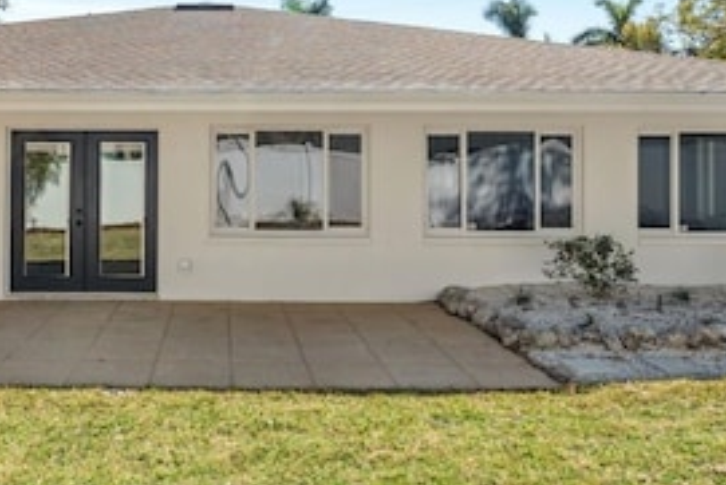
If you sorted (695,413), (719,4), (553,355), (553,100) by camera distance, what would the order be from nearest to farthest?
(695,413) → (553,355) → (553,100) → (719,4)

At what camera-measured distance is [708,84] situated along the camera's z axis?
1069 cm

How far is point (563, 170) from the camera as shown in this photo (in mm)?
11129

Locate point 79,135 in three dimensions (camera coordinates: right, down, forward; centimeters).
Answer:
(-359, -135, 1000)

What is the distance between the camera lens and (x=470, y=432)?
5819mm

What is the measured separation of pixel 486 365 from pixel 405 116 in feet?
12.8

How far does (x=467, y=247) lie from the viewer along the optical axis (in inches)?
430

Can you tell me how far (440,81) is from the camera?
385 inches

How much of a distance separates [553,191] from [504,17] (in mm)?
20515

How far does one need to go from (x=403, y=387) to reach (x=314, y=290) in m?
3.84

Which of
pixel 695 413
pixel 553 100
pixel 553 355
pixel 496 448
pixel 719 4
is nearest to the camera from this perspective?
pixel 496 448

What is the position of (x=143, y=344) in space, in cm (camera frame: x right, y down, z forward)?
(-214, 97, 793)

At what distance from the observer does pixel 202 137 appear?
10.2 meters

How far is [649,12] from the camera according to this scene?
1186 inches

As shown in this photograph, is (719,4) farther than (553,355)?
Yes

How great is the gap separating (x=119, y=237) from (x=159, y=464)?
5824mm

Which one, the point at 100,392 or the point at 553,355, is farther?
the point at 553,355

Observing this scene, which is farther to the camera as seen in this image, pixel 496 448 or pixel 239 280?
pixel 239 280

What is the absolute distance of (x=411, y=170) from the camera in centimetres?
1071

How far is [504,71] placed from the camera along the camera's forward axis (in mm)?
10564

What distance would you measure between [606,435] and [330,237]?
525 cm

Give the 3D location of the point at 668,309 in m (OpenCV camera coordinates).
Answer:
(3.21, 0.66, 9.84)

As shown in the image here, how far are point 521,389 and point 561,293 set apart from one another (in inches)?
148
